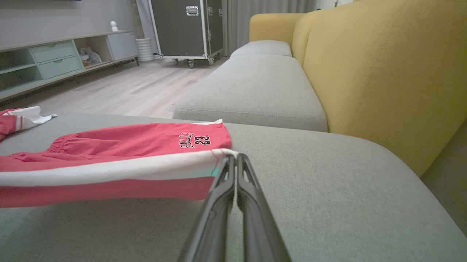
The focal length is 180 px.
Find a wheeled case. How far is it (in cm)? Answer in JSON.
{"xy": [187, 19], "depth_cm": 224.9}
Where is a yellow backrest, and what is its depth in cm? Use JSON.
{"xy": [385, 64], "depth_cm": 41.5}
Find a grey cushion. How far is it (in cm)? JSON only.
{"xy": [357, 210], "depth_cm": 24.7}
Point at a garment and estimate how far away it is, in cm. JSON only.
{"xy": [151, 150], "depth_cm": 32.8}
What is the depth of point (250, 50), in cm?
169.0
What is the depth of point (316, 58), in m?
0.963
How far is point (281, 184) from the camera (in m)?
0.281
